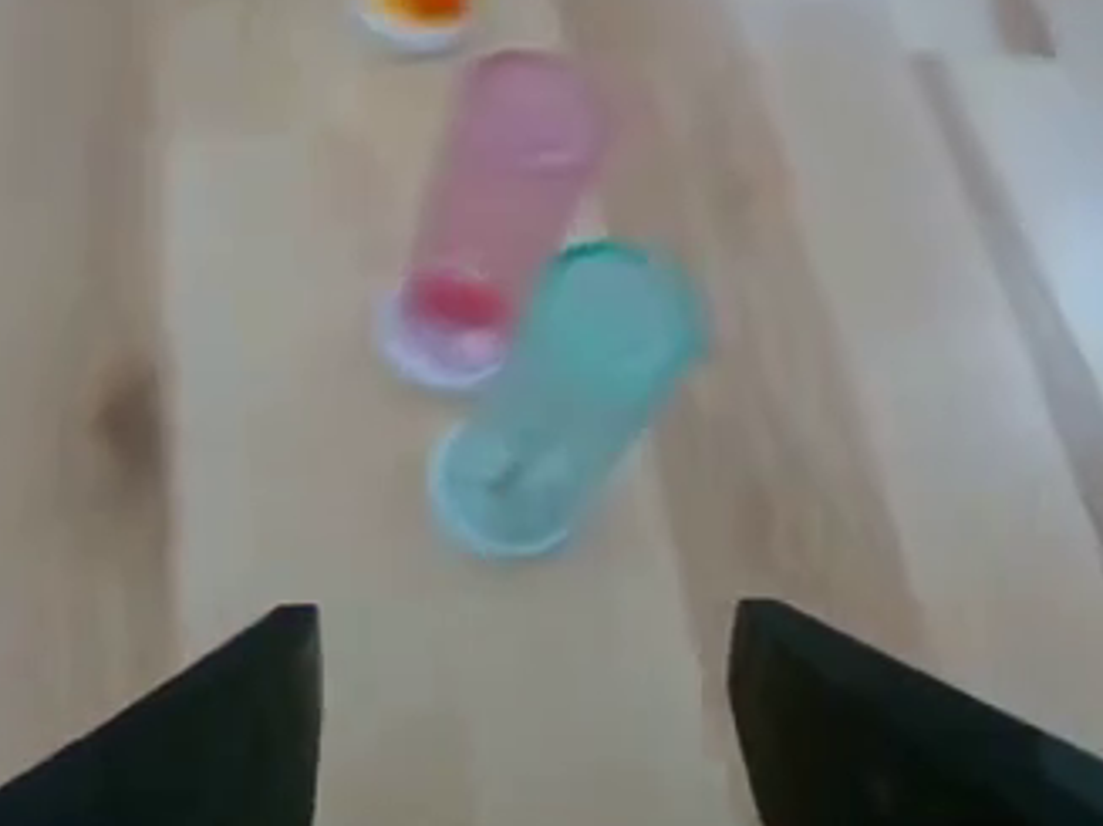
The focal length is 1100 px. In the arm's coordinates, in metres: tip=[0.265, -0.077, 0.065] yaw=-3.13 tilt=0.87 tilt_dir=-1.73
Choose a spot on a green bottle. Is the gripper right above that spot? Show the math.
Green bottle: at (564, 402)
Where the gripper would land: (418, 799)
Offset right in the image ≈ 0.010 m
Offset up in the image ≈ 0.041 m
Image right, in the arm's axes = (cos(yaw), sin(yaw)) = (cos(-3.13), sin(-3.13)) = (-1.000, -0.012)
Image up, in the arm's axes = (-sin(yaw), cos(yaw)) = (0.012, -1.000)
Move = offset right · image right + offset up · image up = 0.010 · (-1.000, -0.012) + 0.041 · (0.012, -1.000) = (-0.010, -0.041) m
Goal = tip + move = (0.265, -0.077) + (-0.010, -0.041) = (0.255, -0.118) m
Length of the move = √((-0.010)² + (-0.041)²) = 0.042 m
Lined up (within 0.02 m)? 0.042 ≥ 0.02, so no
